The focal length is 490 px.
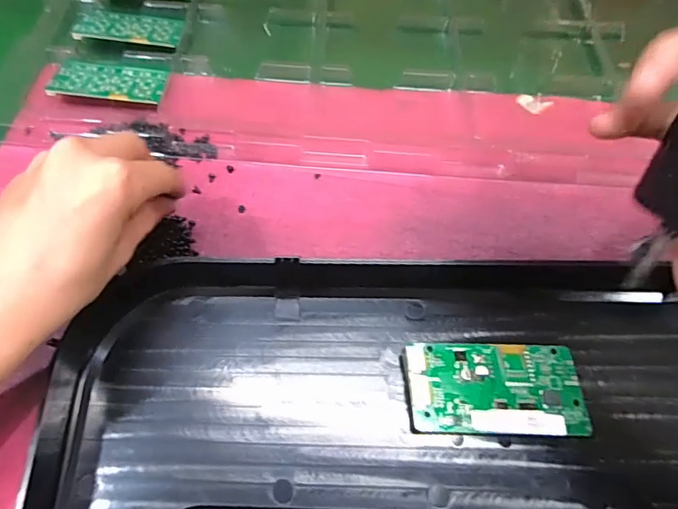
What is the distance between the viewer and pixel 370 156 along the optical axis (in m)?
0.366

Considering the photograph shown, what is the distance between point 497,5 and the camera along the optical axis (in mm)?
459

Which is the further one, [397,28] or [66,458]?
[397,28]

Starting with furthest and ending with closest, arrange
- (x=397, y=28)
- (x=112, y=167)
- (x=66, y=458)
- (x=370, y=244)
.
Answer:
(x=397, y=28), (x=370, y=244), (x=66, y=458), (x=112, y=167)

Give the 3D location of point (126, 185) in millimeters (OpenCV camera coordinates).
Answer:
(-97, -31, 208)

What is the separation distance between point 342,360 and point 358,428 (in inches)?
1.50

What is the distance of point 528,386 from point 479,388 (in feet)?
0.092

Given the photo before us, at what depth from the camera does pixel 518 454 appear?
0.975ft

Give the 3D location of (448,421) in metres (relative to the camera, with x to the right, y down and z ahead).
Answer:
(0.057, 0.089, 0.289)

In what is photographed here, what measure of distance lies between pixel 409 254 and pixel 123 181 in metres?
0.199

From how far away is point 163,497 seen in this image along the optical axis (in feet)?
0.871

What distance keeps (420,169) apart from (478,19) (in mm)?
186

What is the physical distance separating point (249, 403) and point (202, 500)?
54 millimetres

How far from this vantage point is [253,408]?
0.289 m

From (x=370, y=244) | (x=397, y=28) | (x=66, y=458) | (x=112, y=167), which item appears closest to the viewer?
(x=112, y=167)

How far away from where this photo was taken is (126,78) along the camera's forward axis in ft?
1.217

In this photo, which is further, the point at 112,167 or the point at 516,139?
the point at 516,139

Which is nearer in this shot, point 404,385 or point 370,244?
point 404,385

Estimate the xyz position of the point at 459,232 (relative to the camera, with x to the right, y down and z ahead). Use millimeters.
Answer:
(80, -17, 353)

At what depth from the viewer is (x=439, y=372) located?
299 millimetres

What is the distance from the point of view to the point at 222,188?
346 mm

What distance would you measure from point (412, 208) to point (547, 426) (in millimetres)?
152

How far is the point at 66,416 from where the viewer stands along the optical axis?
0.272 meters
